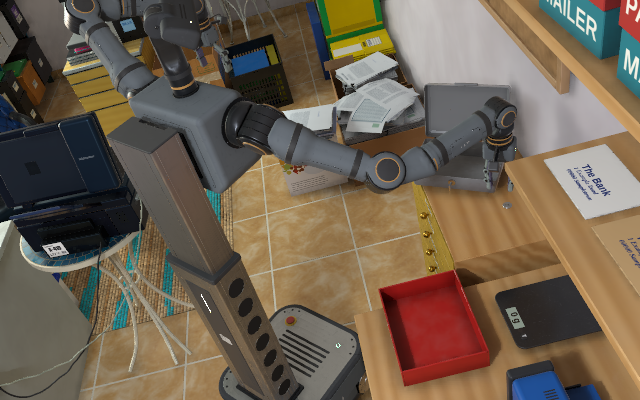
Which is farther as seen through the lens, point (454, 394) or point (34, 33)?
point (34, 33)

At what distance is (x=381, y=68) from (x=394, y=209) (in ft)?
2.966

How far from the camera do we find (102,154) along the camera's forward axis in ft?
6.350

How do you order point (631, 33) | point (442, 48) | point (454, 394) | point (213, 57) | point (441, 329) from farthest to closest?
point (213, 57), point (442, 48), point (441, 329), point (454, 394), point (631, 33)

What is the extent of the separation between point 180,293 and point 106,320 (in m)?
0.372

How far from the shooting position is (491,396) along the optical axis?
51.29 inches

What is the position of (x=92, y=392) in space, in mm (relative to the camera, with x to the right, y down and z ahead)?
(-981, 830, 2581)

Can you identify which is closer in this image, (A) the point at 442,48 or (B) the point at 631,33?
(B) the point at 631,33

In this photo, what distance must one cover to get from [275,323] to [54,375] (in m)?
0.944

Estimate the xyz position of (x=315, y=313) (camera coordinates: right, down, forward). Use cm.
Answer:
(-1.7, 43.8, 231.0)

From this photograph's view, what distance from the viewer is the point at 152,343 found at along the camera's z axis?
270.7cm

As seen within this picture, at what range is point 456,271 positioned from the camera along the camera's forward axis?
1565 millimetres

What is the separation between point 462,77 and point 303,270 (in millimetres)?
1155

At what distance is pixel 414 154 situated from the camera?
1393 mm

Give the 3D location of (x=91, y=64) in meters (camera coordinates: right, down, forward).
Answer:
(-1.371, -0.813, 3.593)

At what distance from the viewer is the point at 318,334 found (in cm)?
223.3

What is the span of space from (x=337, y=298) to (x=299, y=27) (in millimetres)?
2815

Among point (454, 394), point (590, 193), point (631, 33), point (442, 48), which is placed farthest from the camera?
point (442, 48)

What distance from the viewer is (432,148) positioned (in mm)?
1398

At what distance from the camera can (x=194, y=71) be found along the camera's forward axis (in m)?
3.666

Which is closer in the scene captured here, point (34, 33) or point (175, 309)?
point (175, 309)

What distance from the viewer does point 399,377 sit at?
4.548 feet

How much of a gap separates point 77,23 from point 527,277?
1.363 m
